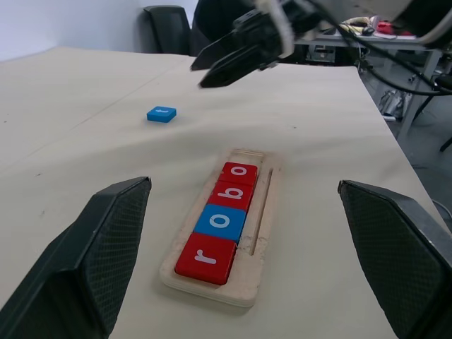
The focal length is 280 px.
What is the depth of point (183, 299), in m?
0.165
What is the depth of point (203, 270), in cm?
16.7
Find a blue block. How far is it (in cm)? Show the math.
Location: (220, 222)
Endpoints: (201, 216), (242, 227)
Span in pixels = √((242 − 201)² + (227 − 216)²) = 42 px
Physical span ≈ 3.1 cm
Depth = focal length × physical span / span in pixels = 280 × 3.1 / 42 = 20.7 cm
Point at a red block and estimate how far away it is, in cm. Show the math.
Location: (206, 258)
Endpoints: (182, 251), (231, 264)
Span in pixels = √((231 − 182)² + (264 − 251)²) = 51 px
Physical span ≈ 3.2 cm
Depth = focal length × physical span / span in pixels = 280 × 3.2 / 51 = 17.6 cm
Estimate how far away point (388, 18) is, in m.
0.276
